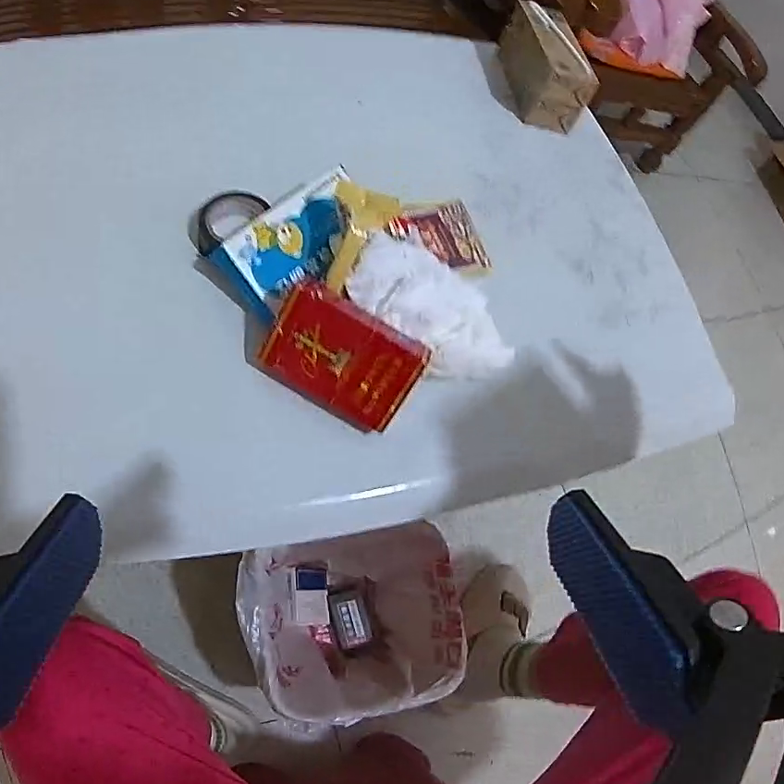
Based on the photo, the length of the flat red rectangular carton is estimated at 3.5 inches.
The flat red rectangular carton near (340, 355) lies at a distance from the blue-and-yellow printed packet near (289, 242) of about 3.4 inches.
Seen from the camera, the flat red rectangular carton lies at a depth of 12.7 inches.
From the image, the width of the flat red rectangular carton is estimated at 2.4 inches.
